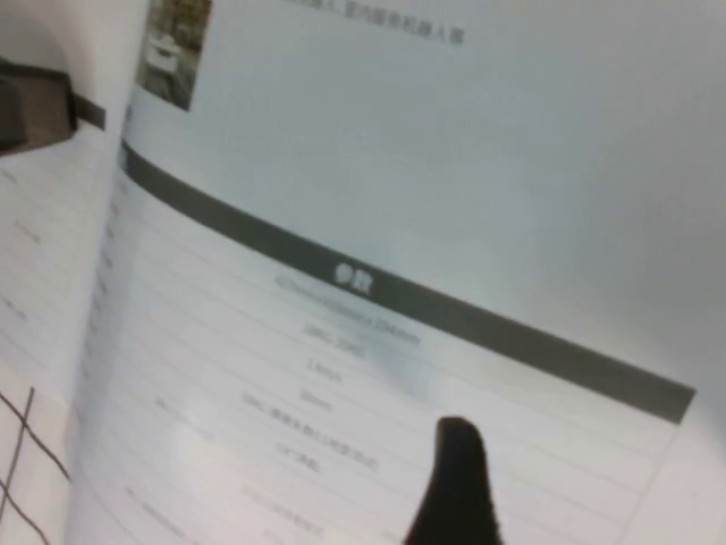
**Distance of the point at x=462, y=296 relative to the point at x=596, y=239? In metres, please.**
About 0.030 metres, straight-line.

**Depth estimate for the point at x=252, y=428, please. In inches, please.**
Around 7.1 inches.

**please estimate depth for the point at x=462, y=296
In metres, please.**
Looks like 0.144 metres.

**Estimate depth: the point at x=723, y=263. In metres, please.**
It's 0.119 metres away.

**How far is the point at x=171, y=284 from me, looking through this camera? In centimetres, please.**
I'd estimate 19.1 centimetres.

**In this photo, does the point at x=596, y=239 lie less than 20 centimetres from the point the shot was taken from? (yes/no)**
Yes

